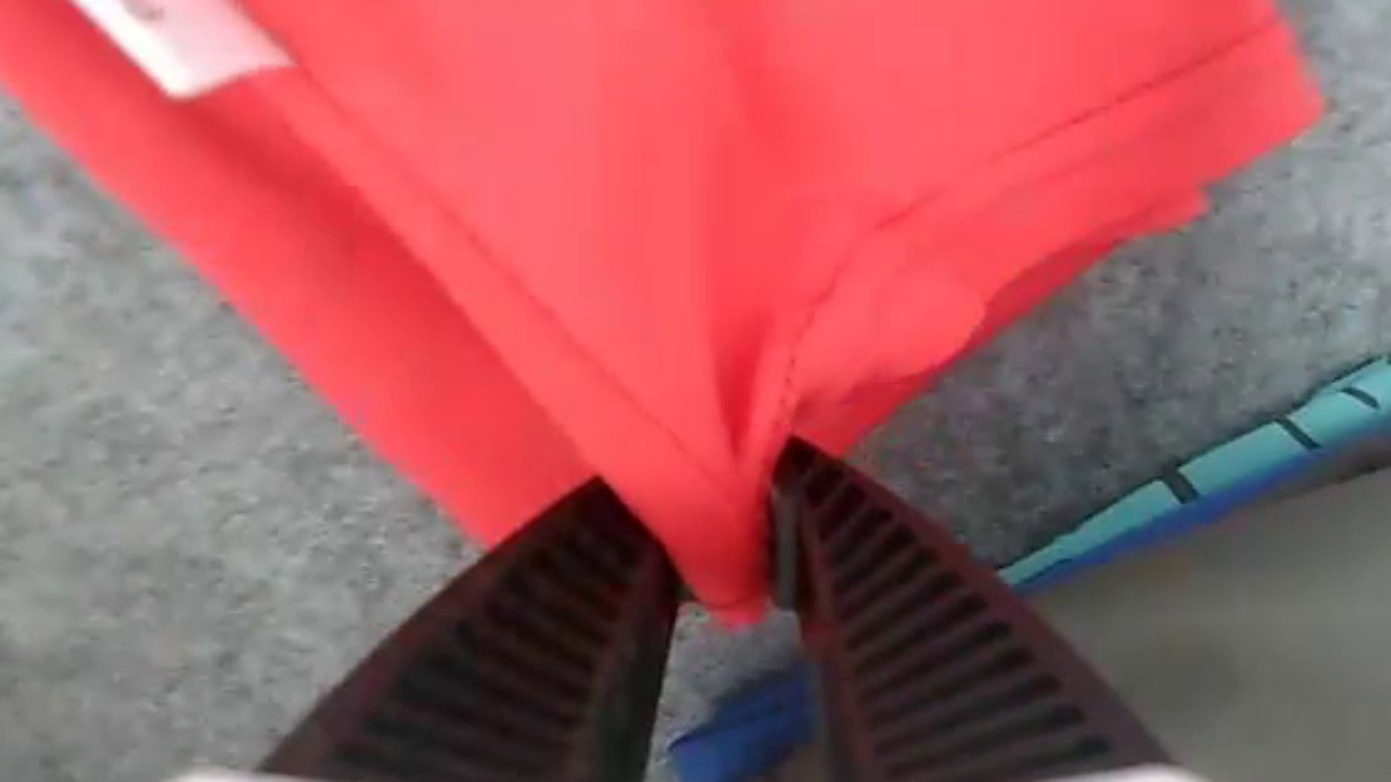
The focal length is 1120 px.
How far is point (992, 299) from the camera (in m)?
0.178
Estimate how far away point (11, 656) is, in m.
0.164
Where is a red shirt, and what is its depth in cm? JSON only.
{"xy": [622, 43], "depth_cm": 15.1}
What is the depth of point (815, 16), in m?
0.161
